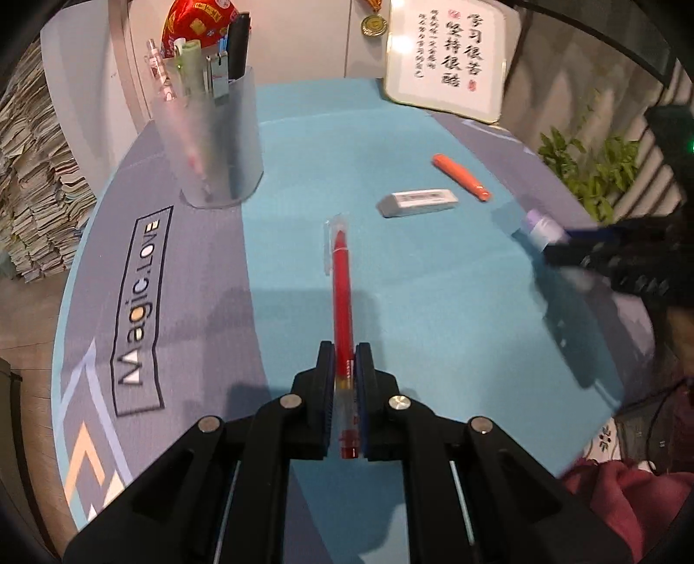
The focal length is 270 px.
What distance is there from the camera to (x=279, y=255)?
16.1 centimetres

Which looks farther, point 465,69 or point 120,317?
point 465,69

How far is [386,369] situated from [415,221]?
11.0cm

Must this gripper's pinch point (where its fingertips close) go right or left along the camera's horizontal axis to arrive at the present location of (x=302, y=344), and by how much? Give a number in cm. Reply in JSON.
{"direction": "left", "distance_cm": 2.4}

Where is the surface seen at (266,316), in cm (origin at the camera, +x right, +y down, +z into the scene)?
(-4.4, 1.8, 13.9)

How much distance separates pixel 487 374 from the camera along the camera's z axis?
129 mm

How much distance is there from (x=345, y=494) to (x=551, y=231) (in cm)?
21.2

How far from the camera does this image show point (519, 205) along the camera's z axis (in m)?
0.217

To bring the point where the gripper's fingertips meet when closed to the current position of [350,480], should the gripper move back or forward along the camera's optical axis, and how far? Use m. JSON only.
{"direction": "back", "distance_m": 0.033}

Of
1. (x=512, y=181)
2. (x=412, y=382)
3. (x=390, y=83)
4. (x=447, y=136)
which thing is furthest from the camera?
(x=390, y=83)

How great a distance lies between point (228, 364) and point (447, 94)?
42.5cm

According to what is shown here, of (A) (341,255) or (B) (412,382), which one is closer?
(B) (412,382)

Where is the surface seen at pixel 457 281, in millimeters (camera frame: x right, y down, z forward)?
(70, -1, 161)

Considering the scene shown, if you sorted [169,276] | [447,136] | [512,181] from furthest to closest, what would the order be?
[447,136] → [512,181] → [169,276]

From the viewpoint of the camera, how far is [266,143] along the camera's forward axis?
234 mm

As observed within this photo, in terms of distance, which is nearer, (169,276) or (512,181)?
(169,276)

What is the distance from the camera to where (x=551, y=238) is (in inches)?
6.02

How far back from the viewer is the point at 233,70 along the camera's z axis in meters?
0.111

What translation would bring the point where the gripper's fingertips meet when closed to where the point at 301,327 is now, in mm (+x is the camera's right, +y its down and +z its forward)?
(-24, -12, 7)

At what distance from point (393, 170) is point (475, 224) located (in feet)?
0.283

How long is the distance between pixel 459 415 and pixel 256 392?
0.103 meters

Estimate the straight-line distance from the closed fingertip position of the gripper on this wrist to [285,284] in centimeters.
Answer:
5.4

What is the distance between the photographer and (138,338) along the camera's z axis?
0.398ft

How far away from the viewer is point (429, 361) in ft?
0.434

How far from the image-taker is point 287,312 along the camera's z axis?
0.141m

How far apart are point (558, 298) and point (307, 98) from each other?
0.385 m

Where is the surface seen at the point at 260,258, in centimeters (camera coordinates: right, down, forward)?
(-5.5, -1.5, 15.9)
